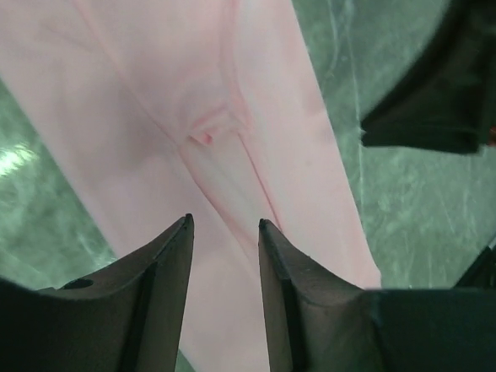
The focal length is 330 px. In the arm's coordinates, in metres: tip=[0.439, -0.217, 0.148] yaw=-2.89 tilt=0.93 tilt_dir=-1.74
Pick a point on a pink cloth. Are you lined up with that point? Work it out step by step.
Pink cloth: at (170, 97)
Going straight down, the gripper lands at: (153, 198)
Error right in the image ≈ 0.013 m
Error up in the image ≈ 0.081 m
Image right, in the arm's axes = (cos(yaw), sin(yaw)) = (cos(-2.89), sin(-2.89)) = (-0.969, -0.249)
Image up, in the arm's axes = (-sin(yaw), cos(yaw)) = (0.249, -0.969)
Move = error right × image right + error up × image up = 0.013 × (-0.969, -0.249) + 0.081 × (0.249, -0.969) = (0.008, -0.082) m
Goal = tip + move = (0.439, -0.217) + (0.008, -0.082) = (0.447, -0.299) m
Distance to move = √(0.008² + (-0.082)²) = 0.082 m
Lined up (within 0.02 m)? 0.082 ≥ 0.02, so no
